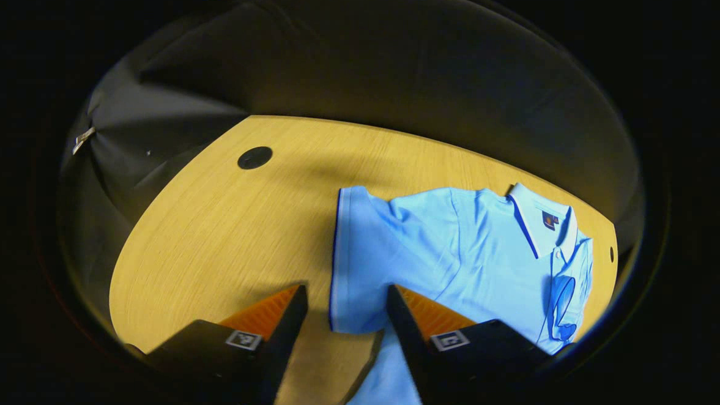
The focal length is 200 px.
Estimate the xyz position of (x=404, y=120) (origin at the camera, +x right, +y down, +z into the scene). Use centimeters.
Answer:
(6.6, -13.5, 25.8)

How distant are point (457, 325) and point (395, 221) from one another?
0.410 feet

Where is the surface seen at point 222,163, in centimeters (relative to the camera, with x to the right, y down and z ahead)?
(-20.3, -6.8, 23.3)

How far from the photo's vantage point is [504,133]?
0.209 m

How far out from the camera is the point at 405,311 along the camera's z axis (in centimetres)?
10.2

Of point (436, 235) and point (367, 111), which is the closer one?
point (436, 235)

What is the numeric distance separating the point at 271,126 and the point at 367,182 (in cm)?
20.8

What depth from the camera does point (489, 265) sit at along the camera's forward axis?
0.536ft

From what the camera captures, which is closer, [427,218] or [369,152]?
[427,218]

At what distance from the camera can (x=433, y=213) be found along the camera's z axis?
7.73 inches

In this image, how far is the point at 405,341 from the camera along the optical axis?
0.261 feet

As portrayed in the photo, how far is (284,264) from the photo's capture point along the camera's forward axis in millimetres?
156

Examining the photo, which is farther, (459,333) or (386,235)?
(386,235)

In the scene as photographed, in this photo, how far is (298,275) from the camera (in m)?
0.151

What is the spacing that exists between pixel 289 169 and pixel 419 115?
0.196 meters

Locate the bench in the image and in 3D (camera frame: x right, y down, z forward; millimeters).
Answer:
(227, 238), at (-136, 43, 165)

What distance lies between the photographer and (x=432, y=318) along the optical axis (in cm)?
8.7

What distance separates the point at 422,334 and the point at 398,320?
3.8 centimetres
